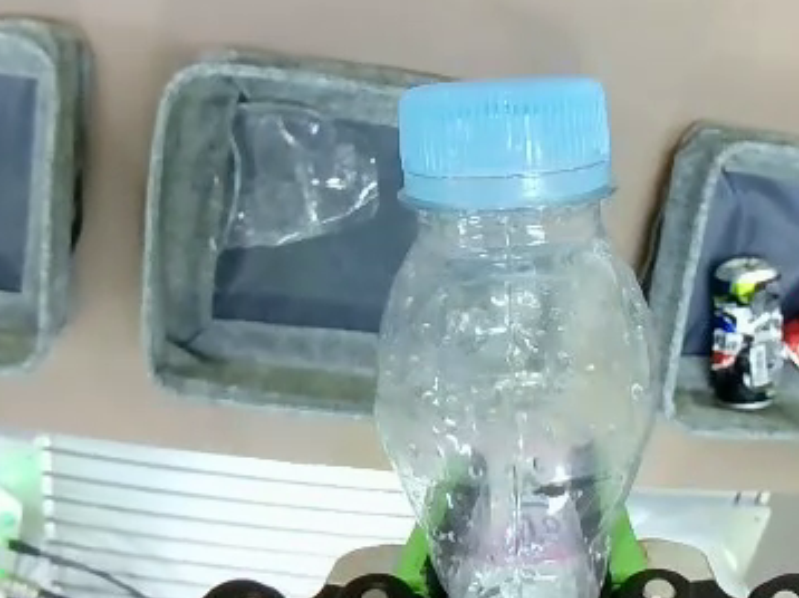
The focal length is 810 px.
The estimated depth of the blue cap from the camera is 10.2 cm.
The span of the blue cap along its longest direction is 2.9 cm.
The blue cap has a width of 1.6 cm.
